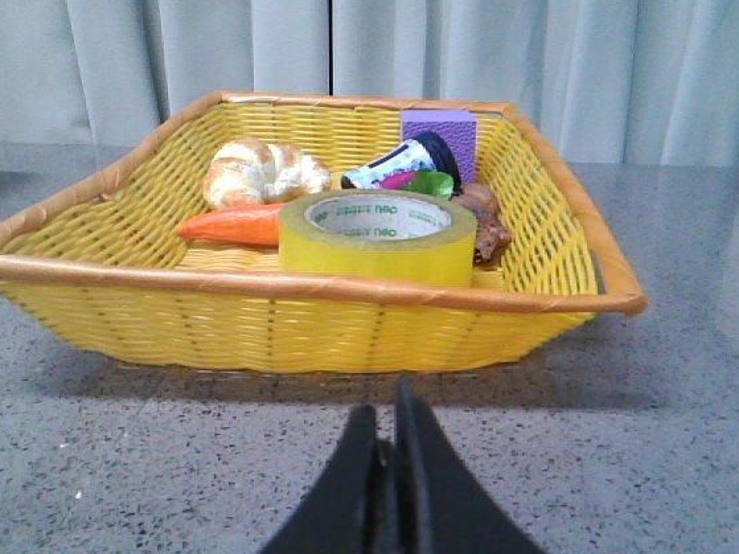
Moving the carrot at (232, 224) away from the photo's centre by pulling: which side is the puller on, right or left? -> Left.
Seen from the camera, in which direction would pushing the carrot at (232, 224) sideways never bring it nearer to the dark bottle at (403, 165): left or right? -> Left.
